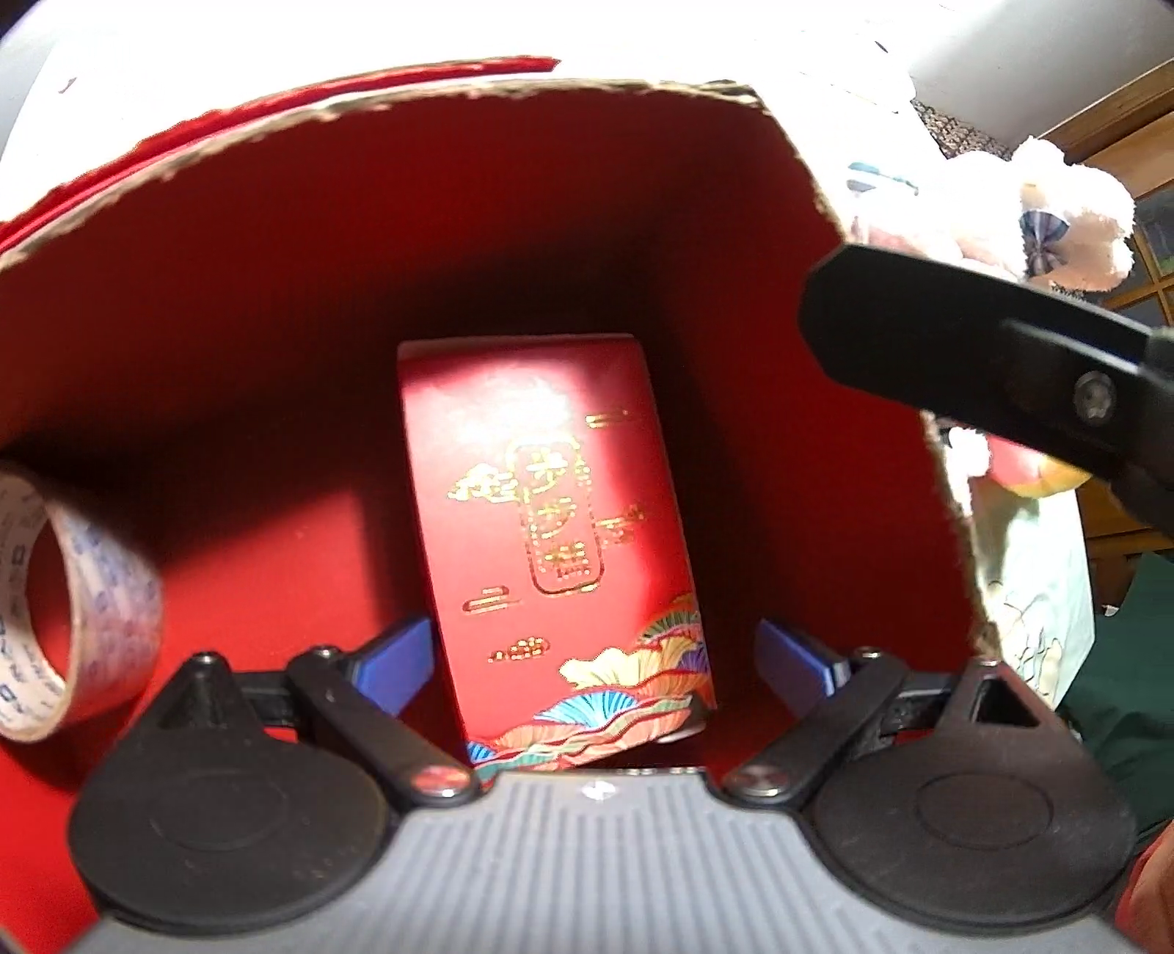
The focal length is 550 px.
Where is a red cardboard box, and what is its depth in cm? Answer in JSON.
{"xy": [560, 577], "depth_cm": 14.3}
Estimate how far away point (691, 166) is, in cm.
12.0
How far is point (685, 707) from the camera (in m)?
0.152
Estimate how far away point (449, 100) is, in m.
0.076
